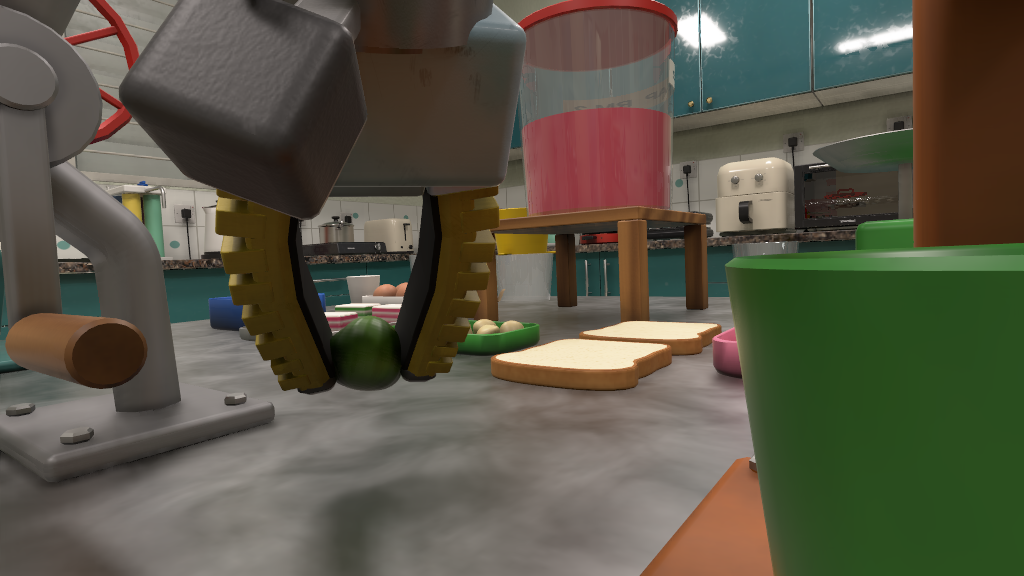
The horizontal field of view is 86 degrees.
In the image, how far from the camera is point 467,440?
10.15 inches

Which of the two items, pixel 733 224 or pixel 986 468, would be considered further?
pixel 733 224

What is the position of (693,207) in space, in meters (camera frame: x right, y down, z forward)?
(0.915, -0.406, 2.779)

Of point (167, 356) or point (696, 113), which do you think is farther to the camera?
point (696, 113)

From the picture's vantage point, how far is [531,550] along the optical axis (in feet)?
0.520

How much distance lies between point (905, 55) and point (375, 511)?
2.503m

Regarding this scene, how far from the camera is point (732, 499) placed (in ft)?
0.521

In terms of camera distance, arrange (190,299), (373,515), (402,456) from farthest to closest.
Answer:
1. (190,299)
2. (402,456)
3. (373,515)

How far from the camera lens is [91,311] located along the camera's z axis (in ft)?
5.709

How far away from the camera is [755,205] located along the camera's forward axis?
7.226 feet

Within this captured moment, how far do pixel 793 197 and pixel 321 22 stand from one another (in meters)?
2.553

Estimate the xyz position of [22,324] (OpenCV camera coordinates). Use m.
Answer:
(-0.177, 0.013, 0.199)

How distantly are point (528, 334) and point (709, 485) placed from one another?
1.032 ft

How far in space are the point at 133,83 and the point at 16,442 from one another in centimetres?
27.1

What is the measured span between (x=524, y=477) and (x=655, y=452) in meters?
0.059

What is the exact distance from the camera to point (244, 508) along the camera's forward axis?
0.639 feet

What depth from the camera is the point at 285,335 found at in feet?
0.624

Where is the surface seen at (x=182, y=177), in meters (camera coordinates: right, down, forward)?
(-1.536, -0.515, 2.571)

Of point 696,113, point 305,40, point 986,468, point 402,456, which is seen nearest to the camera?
point 986,468

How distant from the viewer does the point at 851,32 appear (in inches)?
82.13

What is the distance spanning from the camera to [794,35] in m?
2.199

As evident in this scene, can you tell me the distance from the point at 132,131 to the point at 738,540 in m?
2.937

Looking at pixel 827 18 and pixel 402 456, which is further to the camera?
pixel 827 18
